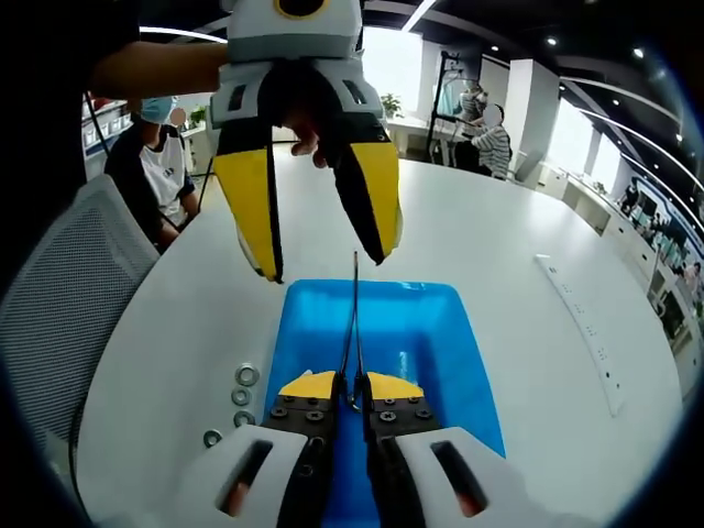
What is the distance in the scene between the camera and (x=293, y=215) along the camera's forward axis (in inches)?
13.11

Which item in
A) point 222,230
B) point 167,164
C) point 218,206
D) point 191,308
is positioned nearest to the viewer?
point 191,308

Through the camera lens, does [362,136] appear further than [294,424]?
Yes

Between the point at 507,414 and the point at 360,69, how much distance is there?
0.258 metres

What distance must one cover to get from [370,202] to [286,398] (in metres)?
0.081

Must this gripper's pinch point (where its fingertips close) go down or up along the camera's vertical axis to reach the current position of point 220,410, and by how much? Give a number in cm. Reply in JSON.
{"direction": "down", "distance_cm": 4.0}

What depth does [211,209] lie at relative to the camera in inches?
13.46

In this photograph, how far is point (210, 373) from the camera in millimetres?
145

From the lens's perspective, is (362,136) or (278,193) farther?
(278,193)

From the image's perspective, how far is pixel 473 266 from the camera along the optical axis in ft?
0.882

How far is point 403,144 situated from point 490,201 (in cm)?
252.6

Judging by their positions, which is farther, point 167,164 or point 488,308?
point 167,164

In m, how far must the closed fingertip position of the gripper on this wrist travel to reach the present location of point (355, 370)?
0.040

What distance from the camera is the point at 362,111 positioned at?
86 millimetres

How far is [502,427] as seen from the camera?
12.2 cm

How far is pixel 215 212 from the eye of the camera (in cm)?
33.2

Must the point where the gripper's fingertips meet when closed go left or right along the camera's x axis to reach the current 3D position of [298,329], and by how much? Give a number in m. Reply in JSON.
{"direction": "left", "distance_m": 0.043}

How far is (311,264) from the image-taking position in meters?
0.251

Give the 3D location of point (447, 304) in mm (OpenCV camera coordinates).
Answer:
(70, 26, 163)

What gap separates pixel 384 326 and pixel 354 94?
0.161 metres

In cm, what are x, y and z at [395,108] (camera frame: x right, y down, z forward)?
(53.5, -205.1, 242.1)

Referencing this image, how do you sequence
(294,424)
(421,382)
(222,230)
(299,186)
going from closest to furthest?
(294,424)
(421,382)
(222,230)
(299,186)

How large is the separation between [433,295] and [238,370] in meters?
0.161

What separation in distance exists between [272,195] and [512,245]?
38.0 centimetres

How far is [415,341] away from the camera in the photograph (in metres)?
0.182

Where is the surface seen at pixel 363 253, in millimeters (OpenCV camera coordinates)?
(12, -18, 272)

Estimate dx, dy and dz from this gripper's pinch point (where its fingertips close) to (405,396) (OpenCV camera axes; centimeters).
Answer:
(1.7, -1.1, -4.4)
